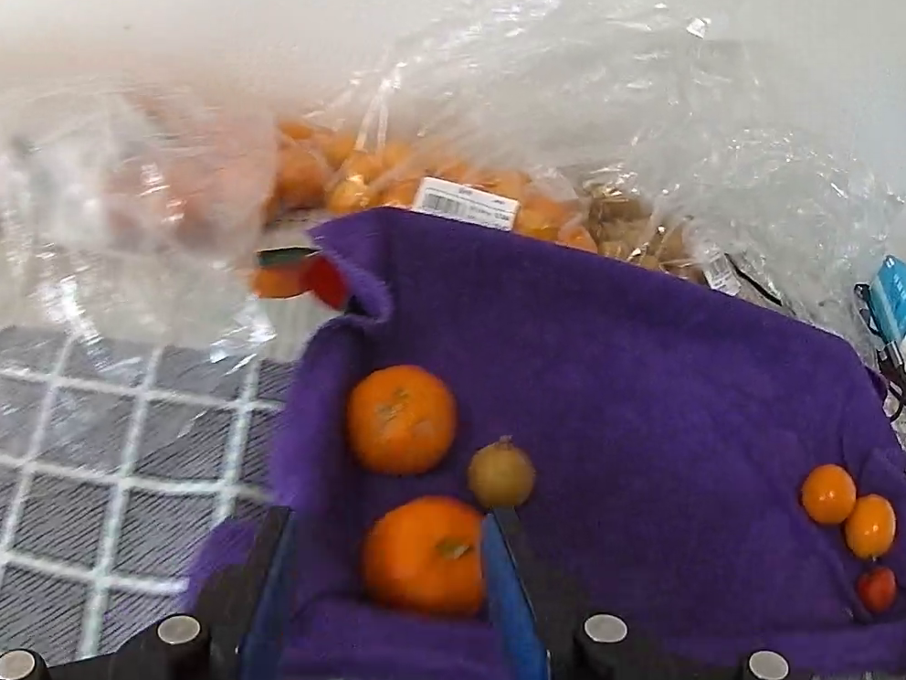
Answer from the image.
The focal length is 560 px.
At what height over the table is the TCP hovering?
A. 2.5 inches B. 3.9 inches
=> A. 2.5 inches
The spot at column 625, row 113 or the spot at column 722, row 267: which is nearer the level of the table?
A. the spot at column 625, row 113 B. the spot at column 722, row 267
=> B. the spot at column 722, row 267
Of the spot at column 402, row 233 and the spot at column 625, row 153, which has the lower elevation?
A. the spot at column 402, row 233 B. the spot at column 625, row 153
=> A. the spot at column 402, row 233
